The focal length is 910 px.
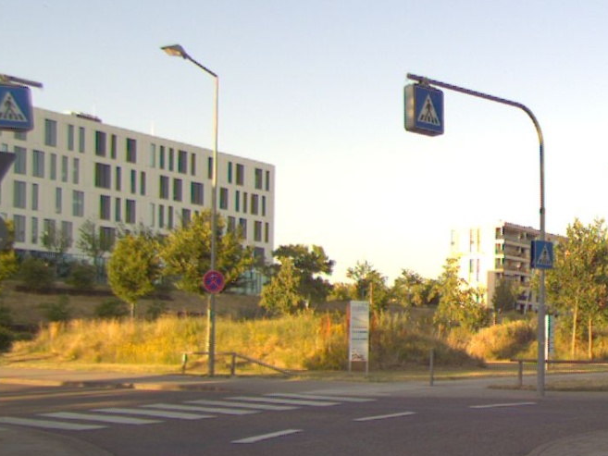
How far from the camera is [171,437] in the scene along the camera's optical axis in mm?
13110

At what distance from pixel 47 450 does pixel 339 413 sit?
5.34 meters

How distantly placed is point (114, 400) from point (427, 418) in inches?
297

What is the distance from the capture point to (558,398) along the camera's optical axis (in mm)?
18058

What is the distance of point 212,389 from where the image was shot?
2165 cm

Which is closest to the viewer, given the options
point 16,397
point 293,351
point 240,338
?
point 16,397

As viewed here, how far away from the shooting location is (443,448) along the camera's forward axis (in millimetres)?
11193

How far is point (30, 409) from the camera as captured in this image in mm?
18125

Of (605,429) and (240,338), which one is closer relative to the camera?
(605,429)

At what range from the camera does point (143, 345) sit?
37873 mm

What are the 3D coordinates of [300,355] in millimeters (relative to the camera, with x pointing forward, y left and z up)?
(32158, 89, -4218)

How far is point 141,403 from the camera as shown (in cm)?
1885

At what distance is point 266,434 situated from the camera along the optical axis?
13207 mm

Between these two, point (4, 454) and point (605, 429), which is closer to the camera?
point (4, 454)

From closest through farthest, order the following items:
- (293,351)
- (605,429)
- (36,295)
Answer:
(605,429)
(293,351)
(36,295)

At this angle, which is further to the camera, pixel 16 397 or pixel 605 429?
pixel 16 397

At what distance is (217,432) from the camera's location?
1380 cm

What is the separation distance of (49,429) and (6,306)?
57842 millimetres

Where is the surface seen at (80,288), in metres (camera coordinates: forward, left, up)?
(85.22, 18.75, -5.20)

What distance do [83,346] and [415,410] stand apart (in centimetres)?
2671

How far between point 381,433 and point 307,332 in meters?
21.6

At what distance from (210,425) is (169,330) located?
2576cm

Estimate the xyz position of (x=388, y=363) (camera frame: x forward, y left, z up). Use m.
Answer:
(31.47, -2.86, -4.46)
